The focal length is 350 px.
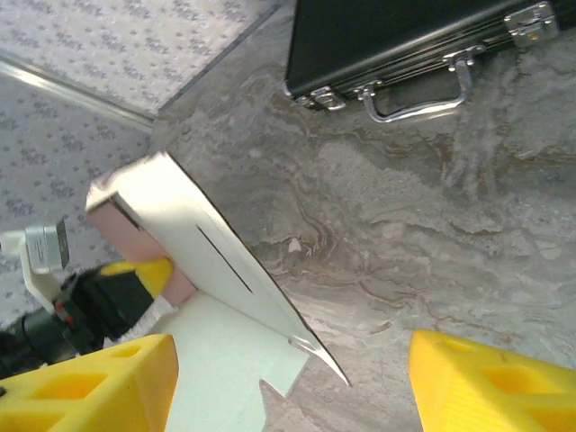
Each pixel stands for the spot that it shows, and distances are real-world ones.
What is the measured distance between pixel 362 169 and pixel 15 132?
757 mm

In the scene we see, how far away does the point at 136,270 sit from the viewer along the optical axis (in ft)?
1.084

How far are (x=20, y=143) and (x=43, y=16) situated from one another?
0.262 meters

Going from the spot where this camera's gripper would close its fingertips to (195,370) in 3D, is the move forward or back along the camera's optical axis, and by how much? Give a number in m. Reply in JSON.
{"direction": "forward", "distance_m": 0.162}

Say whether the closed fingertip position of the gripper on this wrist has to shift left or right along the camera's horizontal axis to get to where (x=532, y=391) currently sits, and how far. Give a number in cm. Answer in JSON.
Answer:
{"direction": "right", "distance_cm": 4.6}

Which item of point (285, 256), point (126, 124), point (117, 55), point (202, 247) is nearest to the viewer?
point (202, 247)

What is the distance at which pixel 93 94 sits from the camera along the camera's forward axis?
2.768ft

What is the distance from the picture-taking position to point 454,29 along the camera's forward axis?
27.4cm

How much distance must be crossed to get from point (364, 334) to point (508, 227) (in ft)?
0.519

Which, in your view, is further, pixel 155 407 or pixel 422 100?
pixel 422 100

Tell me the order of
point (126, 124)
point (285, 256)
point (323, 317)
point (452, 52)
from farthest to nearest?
point (126, 124) → point (285, 256) → point (323, 317) → point (452, 52)

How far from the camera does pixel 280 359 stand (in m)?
0.212

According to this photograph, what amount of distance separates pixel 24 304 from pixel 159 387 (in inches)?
30.76

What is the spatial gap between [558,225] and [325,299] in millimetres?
218

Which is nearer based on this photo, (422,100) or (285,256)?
(422,100)

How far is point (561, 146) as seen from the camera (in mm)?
254

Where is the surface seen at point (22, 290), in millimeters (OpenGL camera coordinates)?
(-524, -145, -684)

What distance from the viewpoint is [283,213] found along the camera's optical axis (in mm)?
459

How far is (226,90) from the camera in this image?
0.655m

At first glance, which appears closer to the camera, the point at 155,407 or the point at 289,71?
the point at 155,407

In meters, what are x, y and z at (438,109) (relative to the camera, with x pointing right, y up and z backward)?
(0.139, 0.100, -0.326)

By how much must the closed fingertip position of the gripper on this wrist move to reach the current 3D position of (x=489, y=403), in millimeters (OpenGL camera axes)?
(33, 4, 35)

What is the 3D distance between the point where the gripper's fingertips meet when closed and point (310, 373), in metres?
0.307

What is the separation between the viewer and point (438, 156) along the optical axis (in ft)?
1.055

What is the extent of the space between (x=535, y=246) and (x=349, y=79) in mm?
227

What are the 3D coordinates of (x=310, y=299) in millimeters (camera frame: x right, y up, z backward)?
(24, -93, -394)

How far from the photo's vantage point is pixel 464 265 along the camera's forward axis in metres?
0.283
